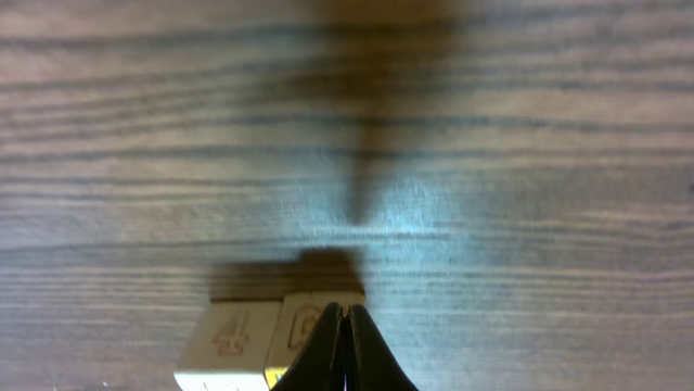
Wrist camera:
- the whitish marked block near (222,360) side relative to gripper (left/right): Left.
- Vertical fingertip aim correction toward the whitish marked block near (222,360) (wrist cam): Down.
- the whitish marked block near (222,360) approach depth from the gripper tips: 0.3 inches.
